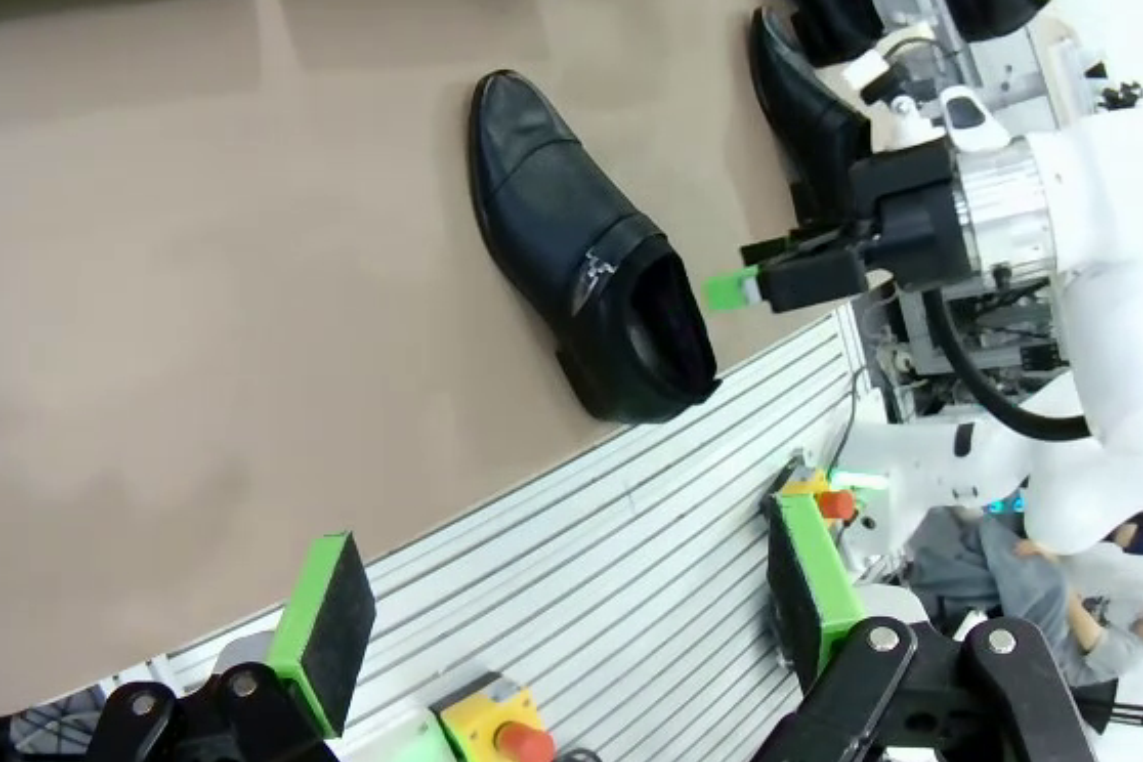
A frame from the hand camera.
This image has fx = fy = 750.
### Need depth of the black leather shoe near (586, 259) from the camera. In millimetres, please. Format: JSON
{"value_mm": 486}

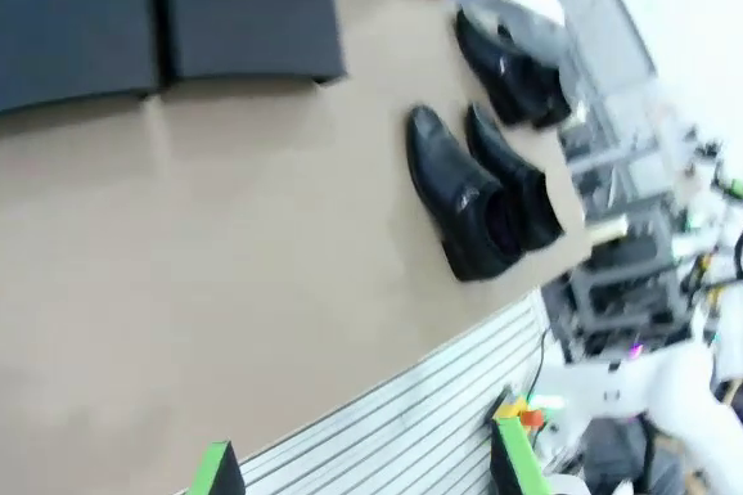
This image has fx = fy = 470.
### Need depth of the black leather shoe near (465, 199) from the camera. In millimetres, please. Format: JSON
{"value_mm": 610}

